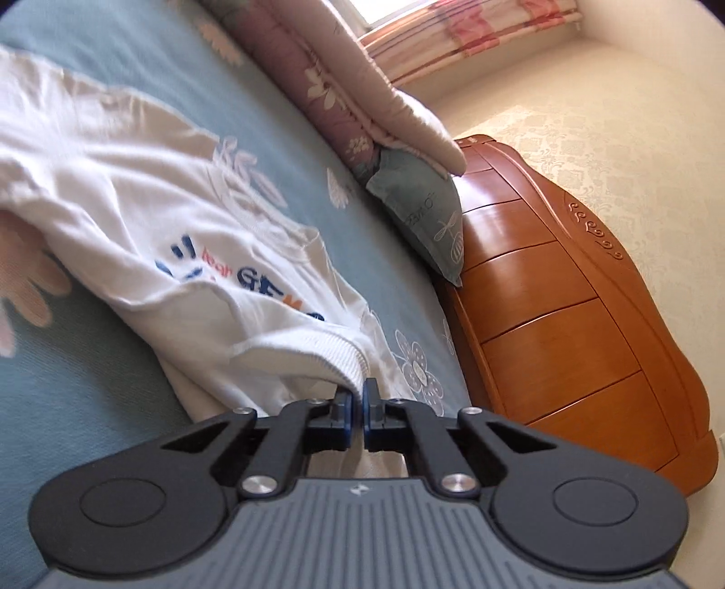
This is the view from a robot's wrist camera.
What depth does the camera see the spot at <571, 201> at?
A: 1.074 metres B: 1.710 metres
=> A
Assess if the spot at <214, 83> is at a larger distance from the camera than the spot at <451, 229>.
A: No B: Yes
=> A
What's the distance to the spot at <216, 347> from the camera position?
A: 0.153 metres B: 0.076 metres C: 0.308 metres D: 0.038 metres
=> A
Taking depth into account, what's the distance between the spot at <451, 229> and the spot at <214, 83>?
A: 0.735 metres B: 1.101 metres C: 0.491 metres
=> A
